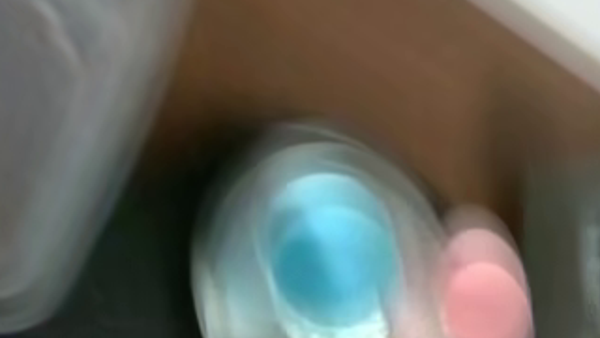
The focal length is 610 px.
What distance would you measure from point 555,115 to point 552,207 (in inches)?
4.65

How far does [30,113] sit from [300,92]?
0.174m

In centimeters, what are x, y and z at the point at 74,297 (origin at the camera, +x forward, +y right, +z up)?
(32.0, -11.5, -6.6)

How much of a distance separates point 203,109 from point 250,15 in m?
0.083

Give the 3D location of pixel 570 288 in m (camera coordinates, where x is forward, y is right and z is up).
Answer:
(0.459, 0.213, -0.093)

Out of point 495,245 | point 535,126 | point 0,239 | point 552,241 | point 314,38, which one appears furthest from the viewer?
point 535,126

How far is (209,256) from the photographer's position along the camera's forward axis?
0.357 meters

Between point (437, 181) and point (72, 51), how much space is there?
27.5cm

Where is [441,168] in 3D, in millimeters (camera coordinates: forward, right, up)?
(480, 114, 1)

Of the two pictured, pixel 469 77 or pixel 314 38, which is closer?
pixel 314 38

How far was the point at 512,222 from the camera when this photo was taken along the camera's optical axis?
506mm

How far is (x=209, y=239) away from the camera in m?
0.361

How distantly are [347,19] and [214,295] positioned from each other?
0.241 meters

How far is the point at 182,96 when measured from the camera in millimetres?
385

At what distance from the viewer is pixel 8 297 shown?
0.991 ft

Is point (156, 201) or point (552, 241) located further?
point (552, 241)

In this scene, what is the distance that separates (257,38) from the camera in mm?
427

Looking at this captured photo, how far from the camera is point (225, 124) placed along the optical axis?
0.394m

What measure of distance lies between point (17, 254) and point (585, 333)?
0.381 meters

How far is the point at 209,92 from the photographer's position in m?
0.395

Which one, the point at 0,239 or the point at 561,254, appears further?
the point at 561,254

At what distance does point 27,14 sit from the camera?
346mm

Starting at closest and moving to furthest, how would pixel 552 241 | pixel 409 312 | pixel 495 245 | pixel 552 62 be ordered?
pixel 409 312 → pixel 495 245 → pixel 552 241 → pixel 552 62
